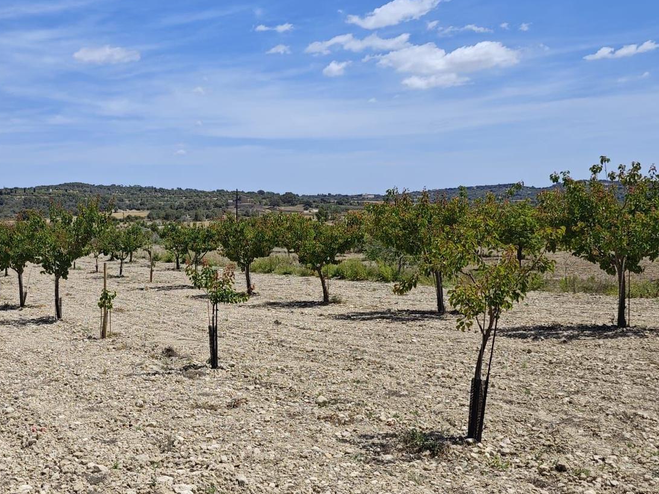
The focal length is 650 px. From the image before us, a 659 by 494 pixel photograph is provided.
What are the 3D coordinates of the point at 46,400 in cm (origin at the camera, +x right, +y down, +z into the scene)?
(-641, 349, 1423)

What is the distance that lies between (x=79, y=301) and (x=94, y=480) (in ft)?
85.3

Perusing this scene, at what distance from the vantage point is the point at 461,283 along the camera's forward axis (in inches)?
483

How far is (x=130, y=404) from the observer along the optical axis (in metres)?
14.0

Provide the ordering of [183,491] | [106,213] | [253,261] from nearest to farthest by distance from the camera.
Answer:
[183,491] < [106,213] < [253,261]

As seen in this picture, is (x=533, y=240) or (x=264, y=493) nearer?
(x=264, y=493)

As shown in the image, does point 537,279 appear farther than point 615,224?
No

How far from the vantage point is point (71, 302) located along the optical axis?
33217mm

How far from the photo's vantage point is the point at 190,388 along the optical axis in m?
15.4

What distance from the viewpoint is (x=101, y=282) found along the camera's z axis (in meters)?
44.0

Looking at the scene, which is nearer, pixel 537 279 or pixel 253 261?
pixel 537 279

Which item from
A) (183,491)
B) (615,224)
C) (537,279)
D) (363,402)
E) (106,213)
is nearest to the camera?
(183,491)

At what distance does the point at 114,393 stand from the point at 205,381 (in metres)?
2.30

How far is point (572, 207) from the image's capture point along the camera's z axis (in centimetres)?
2354

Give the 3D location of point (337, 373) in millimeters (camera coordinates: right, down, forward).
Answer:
(155, 3253, 17017)

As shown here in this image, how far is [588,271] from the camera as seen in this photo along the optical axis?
54140 mm

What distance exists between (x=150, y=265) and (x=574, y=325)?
33.4m

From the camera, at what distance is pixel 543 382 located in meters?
16.1

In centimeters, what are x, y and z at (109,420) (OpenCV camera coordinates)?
(-443, 350, 1283)

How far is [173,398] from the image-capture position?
14542 millimetres

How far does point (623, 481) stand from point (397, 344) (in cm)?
1115

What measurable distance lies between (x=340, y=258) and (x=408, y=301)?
2386cm

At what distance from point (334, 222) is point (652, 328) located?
55.5 ft
